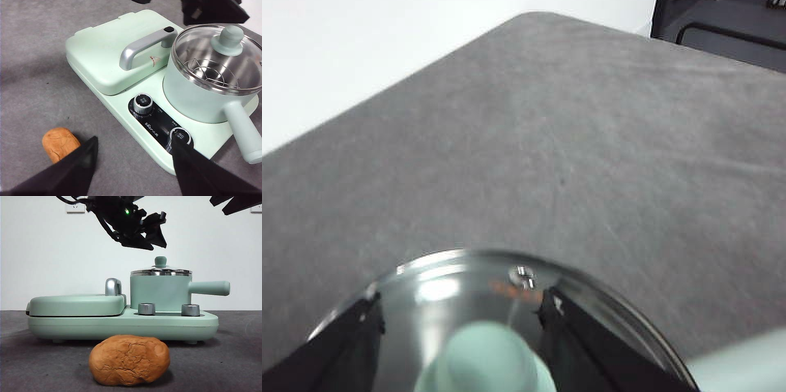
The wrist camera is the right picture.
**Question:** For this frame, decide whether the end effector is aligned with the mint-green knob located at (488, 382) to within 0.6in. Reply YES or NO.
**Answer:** NO.

